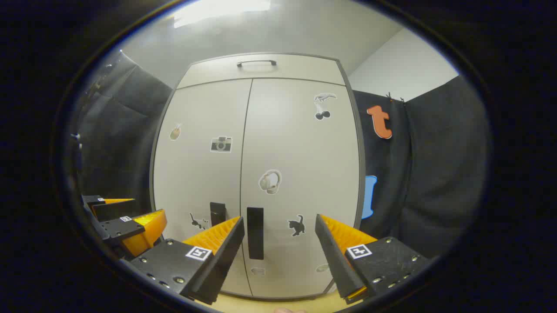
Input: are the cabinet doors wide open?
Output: no, the doors look closed.
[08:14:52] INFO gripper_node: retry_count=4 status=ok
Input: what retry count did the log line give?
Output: the log gives a retry count of 4.
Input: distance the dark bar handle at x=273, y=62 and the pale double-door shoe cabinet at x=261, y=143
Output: Approximately 31.1 cm.
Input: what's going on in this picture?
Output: a gripper with orange and black fingers is facing a pale cabinet covered in a few stickers, with dark cloth on both sides.
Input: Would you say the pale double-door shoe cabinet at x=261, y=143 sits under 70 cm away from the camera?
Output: Yes.
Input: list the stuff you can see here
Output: pale cabinet, dark handles, stickers, orange and blue letters, black cloth, gripper fingers
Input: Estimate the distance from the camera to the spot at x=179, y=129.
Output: Approximately 28.4 cm.
